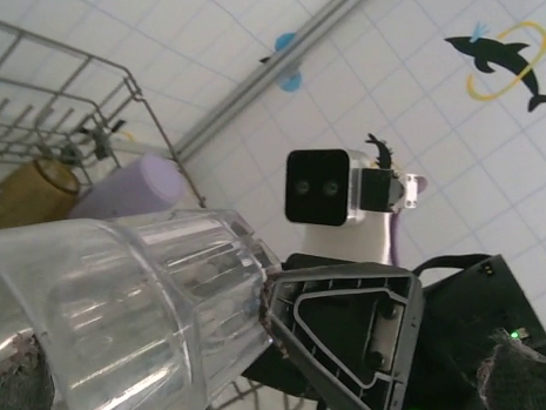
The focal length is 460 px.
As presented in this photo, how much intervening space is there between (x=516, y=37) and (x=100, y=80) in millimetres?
640

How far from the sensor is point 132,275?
0.384ft

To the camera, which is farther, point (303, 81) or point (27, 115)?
point (303, 81)

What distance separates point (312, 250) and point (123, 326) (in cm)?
16.7

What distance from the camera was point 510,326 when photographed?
251 mm

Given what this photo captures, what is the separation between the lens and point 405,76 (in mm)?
790

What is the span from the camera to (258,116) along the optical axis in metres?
0.910

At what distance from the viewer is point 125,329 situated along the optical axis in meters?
0.107

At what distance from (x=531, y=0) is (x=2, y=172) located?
78.8 centimetres

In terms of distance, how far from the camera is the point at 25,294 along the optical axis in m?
0.092

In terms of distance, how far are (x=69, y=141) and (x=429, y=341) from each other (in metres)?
0.541

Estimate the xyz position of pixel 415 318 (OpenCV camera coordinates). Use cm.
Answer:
(6.3, 5.0, 20.4)

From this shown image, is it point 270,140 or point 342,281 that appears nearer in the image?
point 342,281

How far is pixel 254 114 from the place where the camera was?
3.001 ft

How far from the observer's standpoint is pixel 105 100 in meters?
0.700

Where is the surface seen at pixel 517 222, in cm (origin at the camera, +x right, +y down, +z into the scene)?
(37.8, 2.7, 71.4)

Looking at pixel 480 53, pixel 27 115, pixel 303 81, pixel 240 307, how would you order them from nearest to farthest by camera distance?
pixel 240 307 → pixel 27 115 → pixel 480 53 → pixel 303 81
